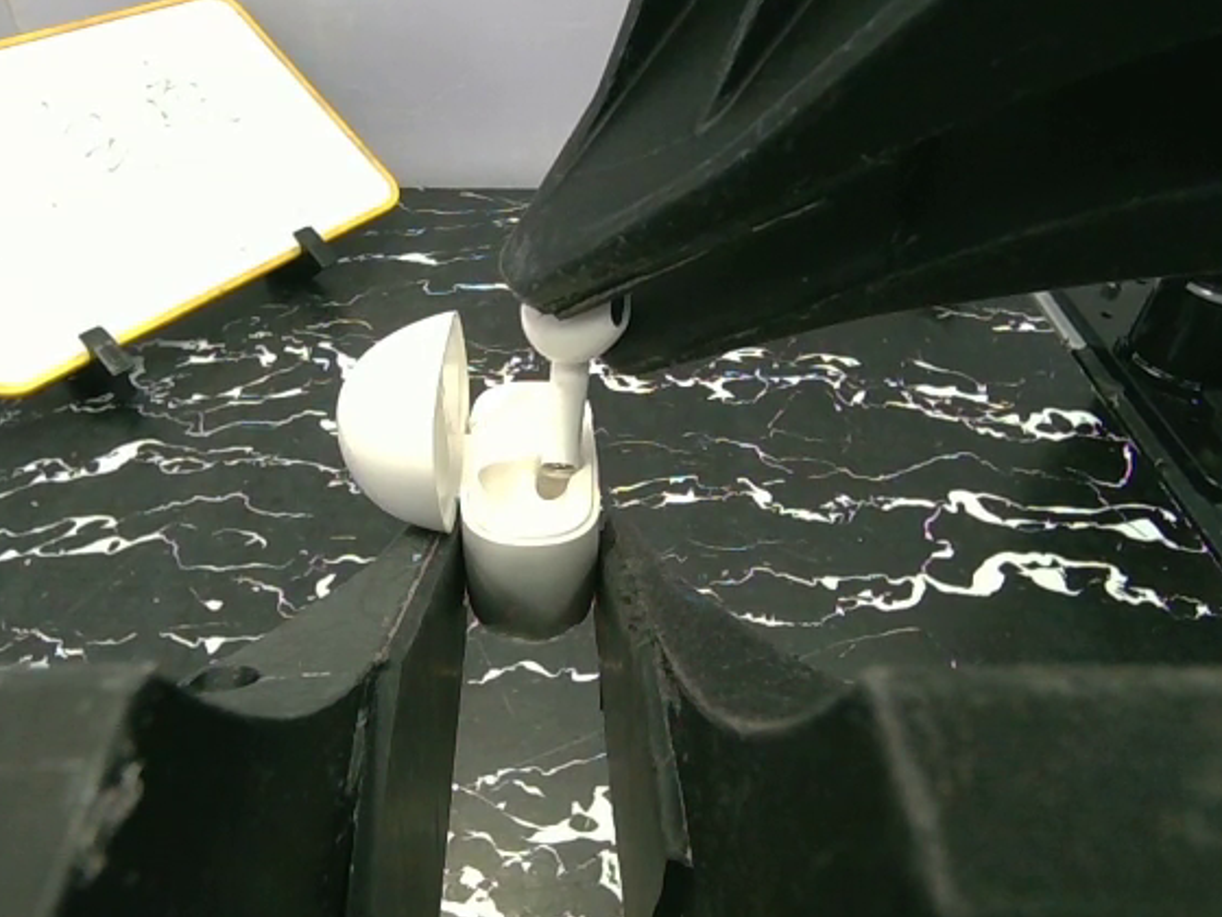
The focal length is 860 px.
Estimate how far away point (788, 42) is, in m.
0.093
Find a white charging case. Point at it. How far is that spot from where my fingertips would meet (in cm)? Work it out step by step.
Where the fingertips would meet: pixel (530, 532), depth ≈ 14.9 cm
White charging case: pixel (437, 461), depth ≈ 11.8 cm
Forward = object depth - fingertip depth = 11.8 - 14.9 = -3.1 cm
Right of the fingertips ≈ -1.2 cm
Down from the fingertips ≈ -1.4 cm
Total distance = √(forward² + right² + down²) = √((-3.1)² + (-1.2)² + (-1.4)²) = 3.6 cm
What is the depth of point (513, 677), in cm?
34.0
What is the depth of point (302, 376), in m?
0.491
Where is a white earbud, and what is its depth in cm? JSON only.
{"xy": [568, 341], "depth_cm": 12.4}
